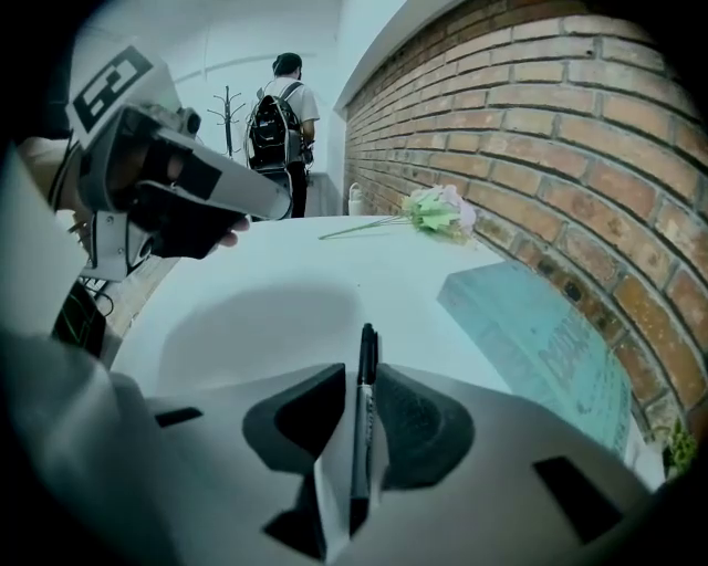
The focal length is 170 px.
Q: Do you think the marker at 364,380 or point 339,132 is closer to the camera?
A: the marker at 364,380
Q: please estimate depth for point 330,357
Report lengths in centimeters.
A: ~11.9 centimetres
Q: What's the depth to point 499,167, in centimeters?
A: ~24.4 centimetres
